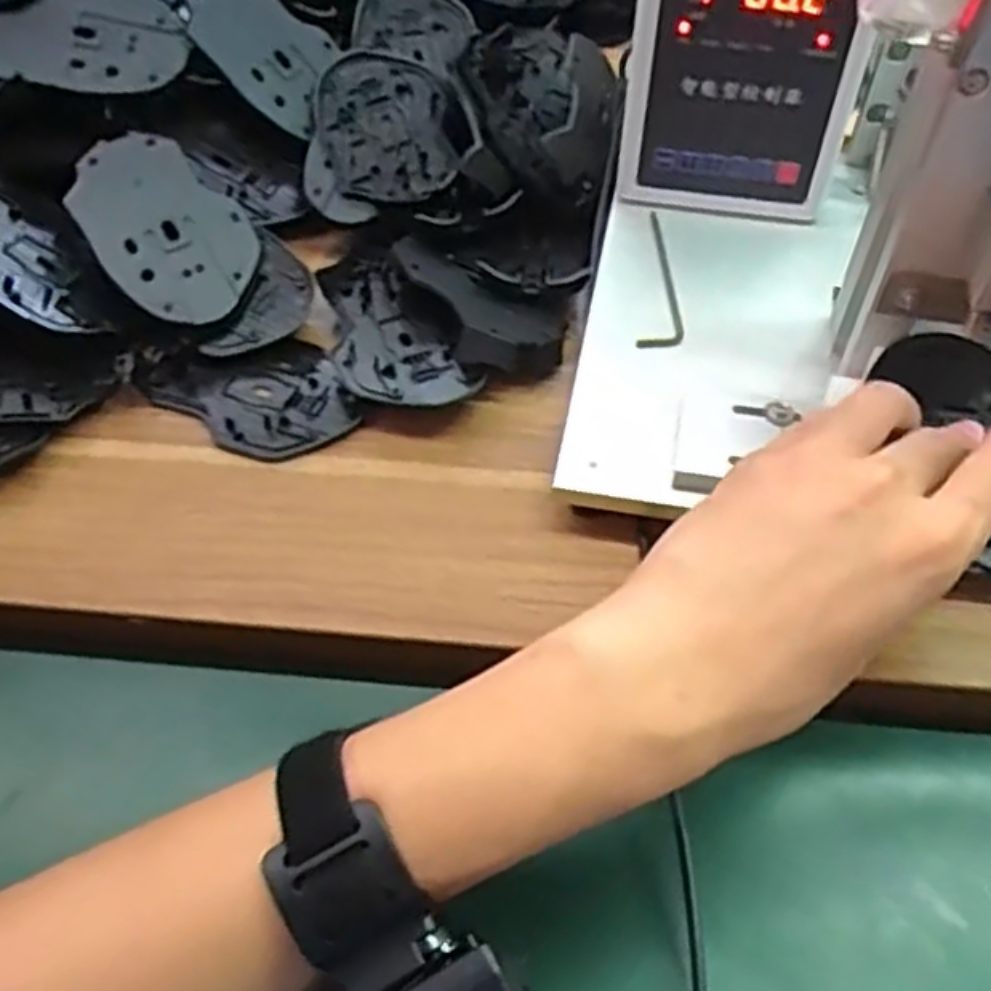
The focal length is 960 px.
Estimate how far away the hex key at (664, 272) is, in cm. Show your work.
Edge pixels: (656, 212), (642, 349)
Actual size ≈ 7.0 cm
Size in the image = √((656 - 642)² + (349 - 212)²) = 138 px
Depth = focal length × actual size / size in the image = 960 × 7.0 / 138 = 48.7 cm
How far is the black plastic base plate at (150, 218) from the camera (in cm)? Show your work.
Edge pixels: (82, 156), (237, 307)
Actual size ≈ 10.8 cm
Size in the image = √((237 - 82)² + (307 - 156)²) = 216 px
Depth = focal length × actual size / size in the image = 960 × 10.8 / 216 = 48.0 cm
